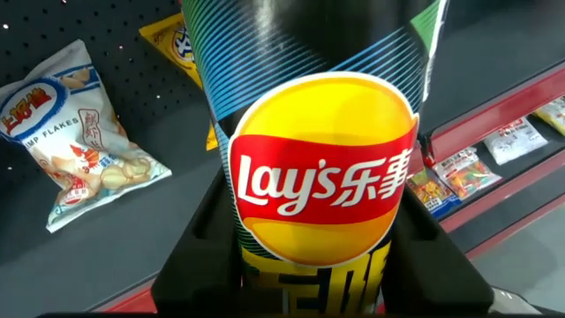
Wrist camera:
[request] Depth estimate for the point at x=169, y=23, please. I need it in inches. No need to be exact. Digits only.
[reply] 16
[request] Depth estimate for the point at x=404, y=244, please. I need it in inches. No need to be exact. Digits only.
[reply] 3
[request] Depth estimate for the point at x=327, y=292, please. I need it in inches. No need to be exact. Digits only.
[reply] 3
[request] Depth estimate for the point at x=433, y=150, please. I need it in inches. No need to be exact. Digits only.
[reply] 14
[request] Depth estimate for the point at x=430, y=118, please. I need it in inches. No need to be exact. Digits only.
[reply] 14
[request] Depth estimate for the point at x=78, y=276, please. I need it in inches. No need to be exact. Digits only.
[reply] 14
